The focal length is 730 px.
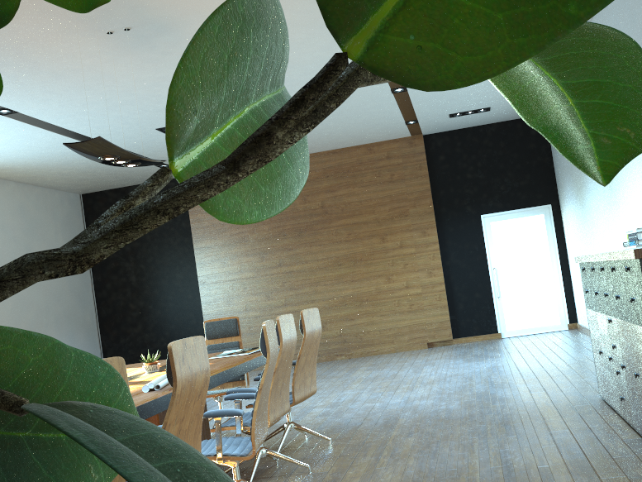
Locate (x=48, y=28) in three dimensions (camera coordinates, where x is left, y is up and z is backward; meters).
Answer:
(2.24, 1.75, -6.21)

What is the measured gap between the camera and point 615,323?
498 centimetres

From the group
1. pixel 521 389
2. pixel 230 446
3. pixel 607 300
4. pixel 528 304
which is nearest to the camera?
pixel 230 446

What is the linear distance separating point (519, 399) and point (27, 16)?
529 centimetres

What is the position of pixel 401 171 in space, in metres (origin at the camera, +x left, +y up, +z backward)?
(-1.42, 1.22, -12.83)

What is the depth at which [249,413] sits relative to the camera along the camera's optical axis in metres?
5.41

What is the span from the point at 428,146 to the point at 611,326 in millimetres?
8053

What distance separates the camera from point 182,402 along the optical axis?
3.32 meters

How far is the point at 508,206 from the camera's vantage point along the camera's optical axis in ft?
41.1

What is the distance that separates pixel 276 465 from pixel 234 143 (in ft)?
17.7

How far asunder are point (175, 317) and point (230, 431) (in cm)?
663

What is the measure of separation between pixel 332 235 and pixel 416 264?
5.15 ft

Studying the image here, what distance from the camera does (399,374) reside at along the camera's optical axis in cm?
974

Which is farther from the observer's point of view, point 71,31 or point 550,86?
point 71,31

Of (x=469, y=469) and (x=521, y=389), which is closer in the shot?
(x=469, y=469)

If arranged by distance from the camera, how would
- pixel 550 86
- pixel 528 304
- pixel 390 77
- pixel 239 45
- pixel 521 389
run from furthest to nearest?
pixel 528 304, pixel 521 389, pixel 550 86, pixel 239 45, pixel 390 77

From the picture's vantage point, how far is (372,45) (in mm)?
328

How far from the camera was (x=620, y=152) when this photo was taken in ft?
1.84

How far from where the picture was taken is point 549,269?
40.6 ft

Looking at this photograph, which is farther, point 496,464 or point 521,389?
point 521,389

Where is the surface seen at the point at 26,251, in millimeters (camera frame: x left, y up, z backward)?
(4781, -180, -12171)

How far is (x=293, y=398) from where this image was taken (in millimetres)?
5746

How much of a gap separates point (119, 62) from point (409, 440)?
4492mm
